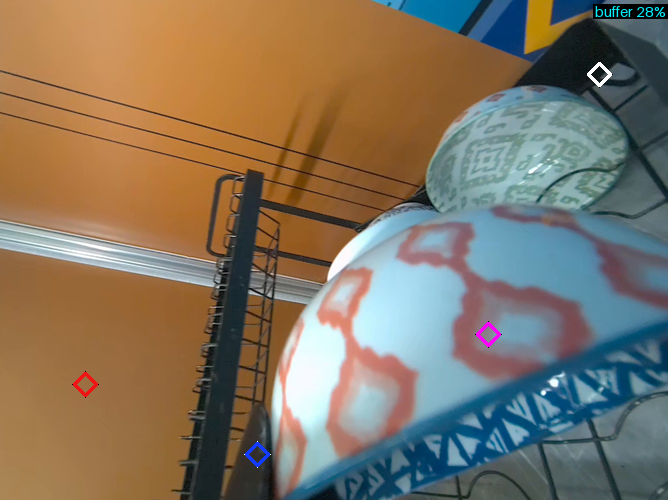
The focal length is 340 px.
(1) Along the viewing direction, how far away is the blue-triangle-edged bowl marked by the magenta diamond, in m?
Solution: 0.055 meters.
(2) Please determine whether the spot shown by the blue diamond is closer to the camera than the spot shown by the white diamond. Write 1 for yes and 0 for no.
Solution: 1
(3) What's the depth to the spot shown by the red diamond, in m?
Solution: 0.591 meters.
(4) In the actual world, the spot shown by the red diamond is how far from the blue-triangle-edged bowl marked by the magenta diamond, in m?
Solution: 0.768 meters.
